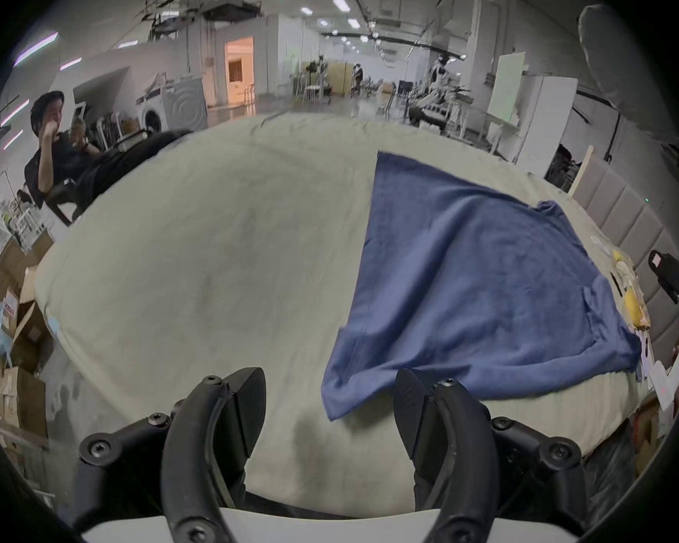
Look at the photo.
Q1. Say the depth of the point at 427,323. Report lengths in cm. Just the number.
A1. 18.7

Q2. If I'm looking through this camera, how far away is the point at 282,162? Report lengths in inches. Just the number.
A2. 15.3

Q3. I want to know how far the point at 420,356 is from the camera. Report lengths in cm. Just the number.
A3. 16.6

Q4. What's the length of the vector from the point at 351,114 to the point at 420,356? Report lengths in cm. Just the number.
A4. 462.3

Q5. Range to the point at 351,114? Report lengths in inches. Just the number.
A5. 139.3

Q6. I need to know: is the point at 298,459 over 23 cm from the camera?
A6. no

